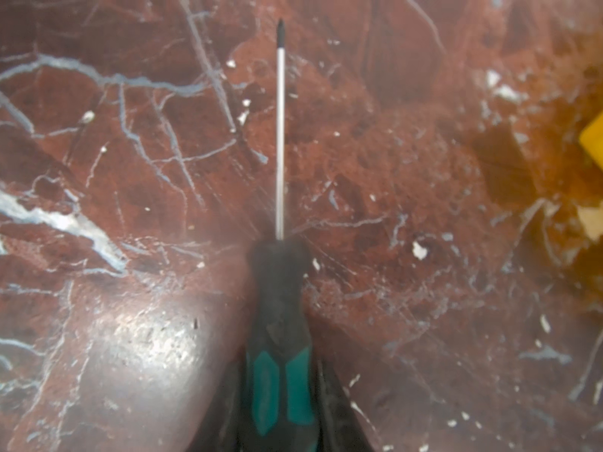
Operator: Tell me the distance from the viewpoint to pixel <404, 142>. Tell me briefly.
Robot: The z-distance from the camera to pixel <404, 142> is 4.2 inches.
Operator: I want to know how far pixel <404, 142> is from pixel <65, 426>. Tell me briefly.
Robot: The straight-line distance between pixel <404, 142> and pixel <65, 426> is 6.4 inches.
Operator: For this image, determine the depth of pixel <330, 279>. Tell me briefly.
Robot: The depth at pixel <330, 279> is 3.9 inches.
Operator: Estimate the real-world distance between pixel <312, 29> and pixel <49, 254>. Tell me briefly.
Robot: From pixel <312, 29> to pixel <49, 254> it is 5.1 inches.
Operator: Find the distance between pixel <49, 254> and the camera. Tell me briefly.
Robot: The distance between the lens and pixel <49, 254> is 3.3 inches.
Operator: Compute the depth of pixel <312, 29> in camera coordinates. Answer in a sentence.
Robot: From the viewpoint of this photo, pixel <312, 29> is 4.0 inches away.
